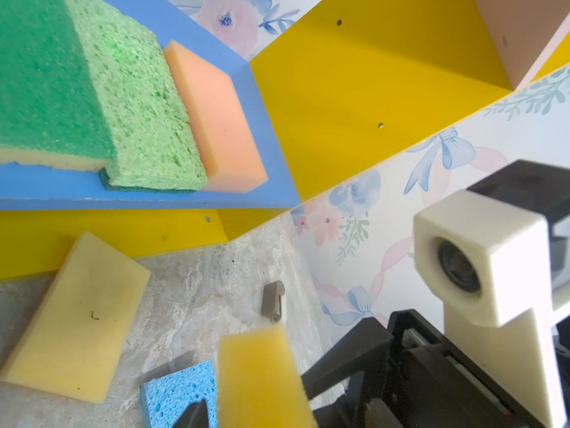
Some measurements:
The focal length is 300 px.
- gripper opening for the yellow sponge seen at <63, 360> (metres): 0.07
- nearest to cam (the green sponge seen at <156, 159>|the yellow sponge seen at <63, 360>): green sponge
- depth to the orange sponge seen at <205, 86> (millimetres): 240
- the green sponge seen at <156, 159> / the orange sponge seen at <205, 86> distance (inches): 4
